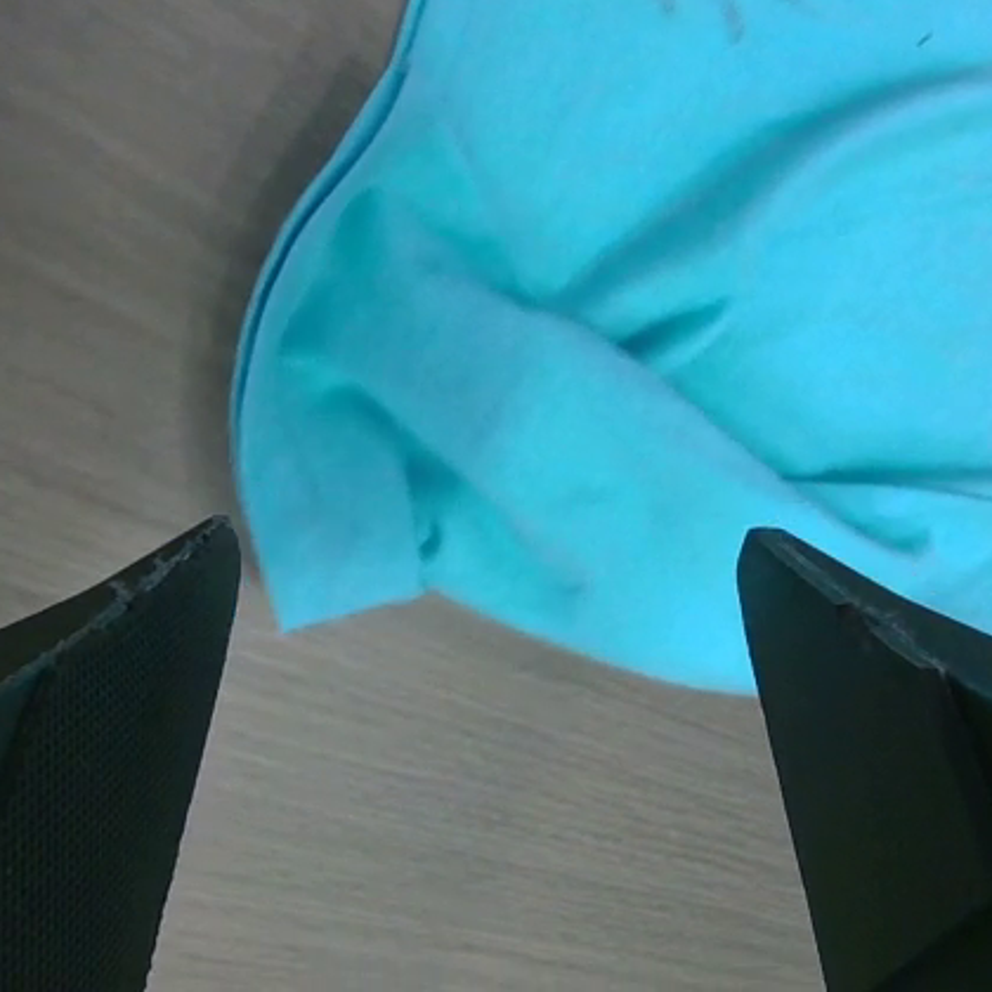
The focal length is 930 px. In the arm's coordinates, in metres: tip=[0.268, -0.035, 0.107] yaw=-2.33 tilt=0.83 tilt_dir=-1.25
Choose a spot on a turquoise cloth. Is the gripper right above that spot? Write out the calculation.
Turquoise cloth: at (816, 199)
Spot straight below the gripper: (336, 453)
Offset right in the image ≈ 0.157 m
Offset up in the image ≈ 0.066 m
Image right, in the arm's axes = (cos(yaw), sin(yaw)) = (cos(-2.33), sin(-2.33)) = (-0.688, -0.725)
Image up, in the arm's axes = (-sin(yaw), cos(yaw)) = (0.725, -0.688)
Move = offset right × image right + offset up × image up = 0.157 × (-0.688, -0.725) + 0.066 × (0.725, -0.688) = (-0.060, -0.159) m
Goal = tip + move = (0.268, -0.035) + (-0.060, -0.159) = (0.208, -0.194) m
Length of the move = √((-0.060)² + (-0.159)²) = 0.170 m
Lined up (within 0.02 m)? 0.170 ≥ 0.02, so no
